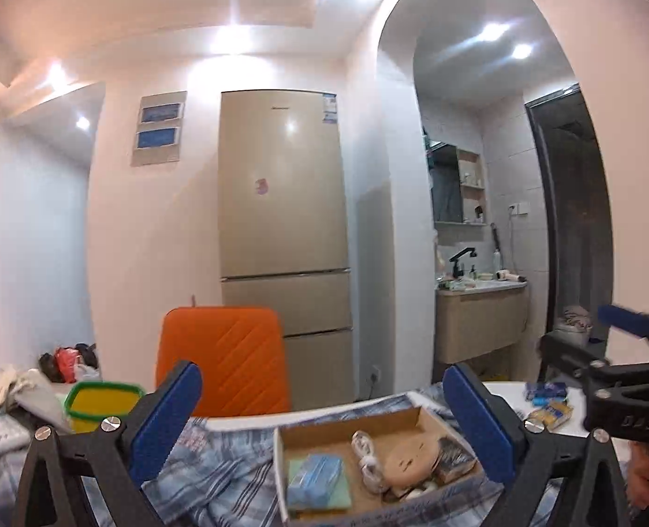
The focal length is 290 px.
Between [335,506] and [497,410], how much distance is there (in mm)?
257

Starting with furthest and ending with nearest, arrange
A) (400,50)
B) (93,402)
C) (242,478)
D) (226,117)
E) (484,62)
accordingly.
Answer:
(484,62), (400,50), (226,117), (93,402), (242,478)

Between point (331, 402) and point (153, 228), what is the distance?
52.08 inches

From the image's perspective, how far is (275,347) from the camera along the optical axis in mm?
657

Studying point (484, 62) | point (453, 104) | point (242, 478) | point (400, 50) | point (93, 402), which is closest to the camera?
point (242, 478)

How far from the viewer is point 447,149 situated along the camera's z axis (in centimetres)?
187.1

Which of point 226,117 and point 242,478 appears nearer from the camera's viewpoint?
point 242,478

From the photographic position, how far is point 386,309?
141.5 centimetres

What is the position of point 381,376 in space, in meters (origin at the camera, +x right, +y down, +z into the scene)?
(0.317, 0.620, 1.473)

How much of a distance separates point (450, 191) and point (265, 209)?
55.60 inches

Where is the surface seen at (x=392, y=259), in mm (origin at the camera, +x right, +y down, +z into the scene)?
(328, -21, 1345)

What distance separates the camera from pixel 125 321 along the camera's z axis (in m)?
1.365

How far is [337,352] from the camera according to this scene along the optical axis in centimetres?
116.8

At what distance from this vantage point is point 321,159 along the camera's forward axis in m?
1.151

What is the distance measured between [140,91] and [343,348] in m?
2.007

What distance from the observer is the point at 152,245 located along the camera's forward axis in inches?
55.74

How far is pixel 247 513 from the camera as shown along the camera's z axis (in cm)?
22.7

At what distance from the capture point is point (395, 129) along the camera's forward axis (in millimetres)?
1333

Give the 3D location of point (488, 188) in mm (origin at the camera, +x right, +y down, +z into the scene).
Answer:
(1358, -640, 2034)

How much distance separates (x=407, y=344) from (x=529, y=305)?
1.048 m

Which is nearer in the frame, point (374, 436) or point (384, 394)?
point (374, 436)

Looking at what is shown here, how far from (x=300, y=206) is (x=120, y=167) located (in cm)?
121.9

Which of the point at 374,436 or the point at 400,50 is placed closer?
the point at 374,436
